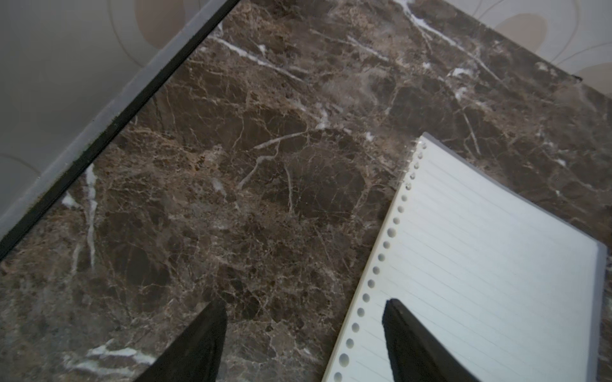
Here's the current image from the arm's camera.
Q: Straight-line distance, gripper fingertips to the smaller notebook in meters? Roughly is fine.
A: approx. 0.17 m
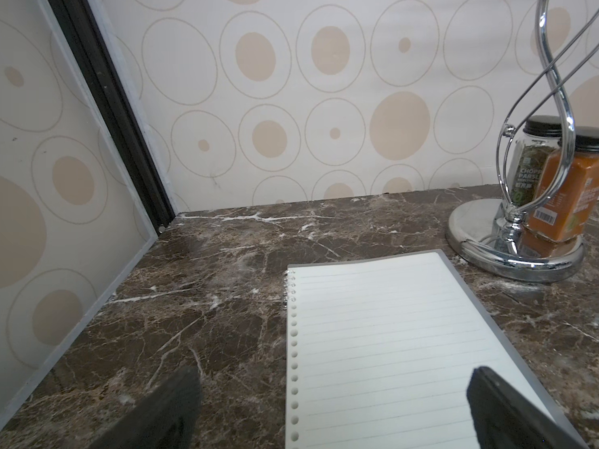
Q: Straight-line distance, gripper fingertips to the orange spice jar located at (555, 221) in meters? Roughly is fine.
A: approx. 0.31 m
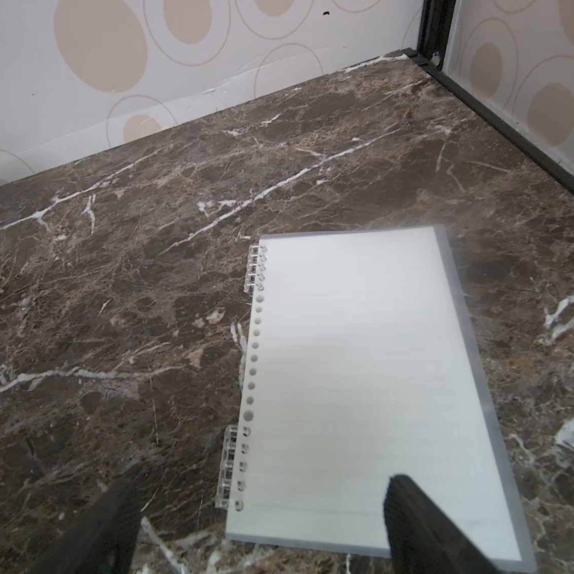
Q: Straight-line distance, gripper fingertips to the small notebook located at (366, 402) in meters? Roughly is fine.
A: approx. 0.14 m
